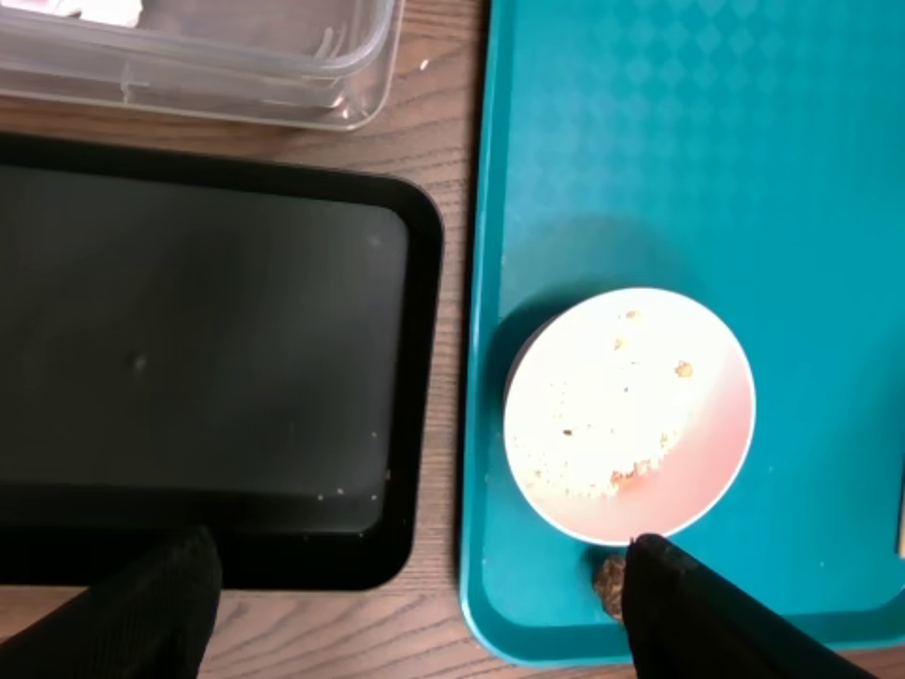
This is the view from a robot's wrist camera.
1. Left or right: which way must the jaws travel to line up with the teal tray at (717, 131)?
Right
2. Advance the TCP 8 inches along its approach direction: would it remain short of the teal tray at (717, 131)? (Y/N)
Y
3. In gripper-forward terms, how far away is the brown food scrap at (608, 576) from the tips? (Unit: inches)
Around 6.4 inches
4. Check the distance from my fingertips to the black tray at (127, 340). (Unit: inches)
Around 9.4 inches
5. To line the hand up with the brown food scrap at (608, 576), how far left or right, and how far up or down? (Unit: inches)
Right: 3.8 inches; down: 7.0 inches
